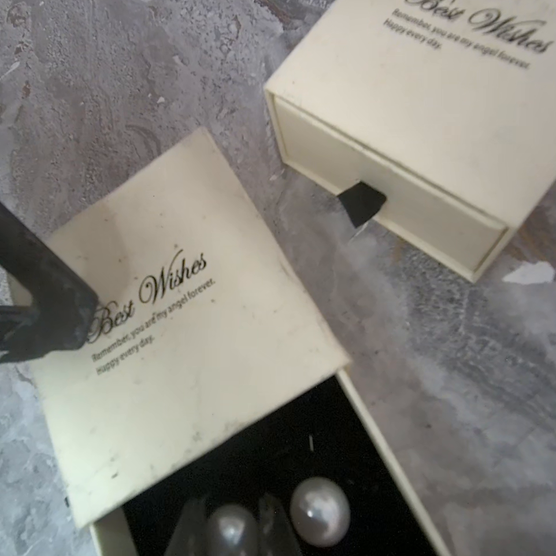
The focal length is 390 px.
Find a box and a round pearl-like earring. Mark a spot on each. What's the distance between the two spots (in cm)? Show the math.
Box: at (459, 71), depth ≈ 10.1 cm
Round pearl-like earring: at (232, 526), depth ≈ 8.3 cm
Gap in the image plane ≈ 11.7 cm
Depth gap = 10.1 - 8.3 = 1.8 cm
Total distance = √(gap in the image plane² + depth gap²) = √(11.7² + 1.8²) = 11.8 cm
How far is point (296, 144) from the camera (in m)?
0.131
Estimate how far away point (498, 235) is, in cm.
9.2
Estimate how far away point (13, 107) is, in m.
0.210
